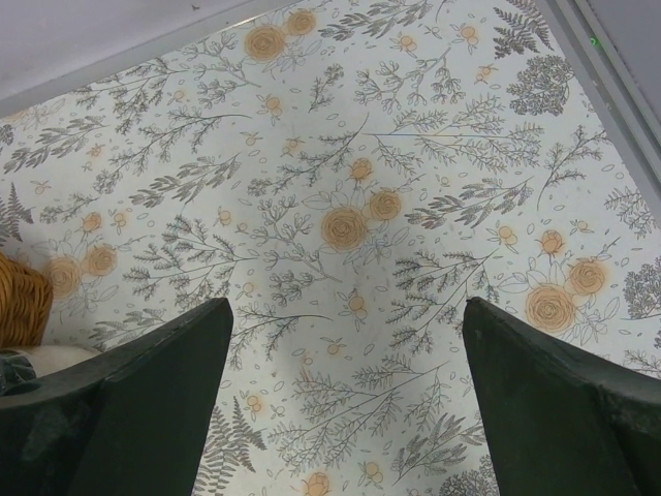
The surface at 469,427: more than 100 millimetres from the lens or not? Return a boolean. true
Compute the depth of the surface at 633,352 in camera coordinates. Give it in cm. 34.0
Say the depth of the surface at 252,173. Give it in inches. 16.2
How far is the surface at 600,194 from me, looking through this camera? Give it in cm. 36.8
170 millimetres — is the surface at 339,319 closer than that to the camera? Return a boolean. false
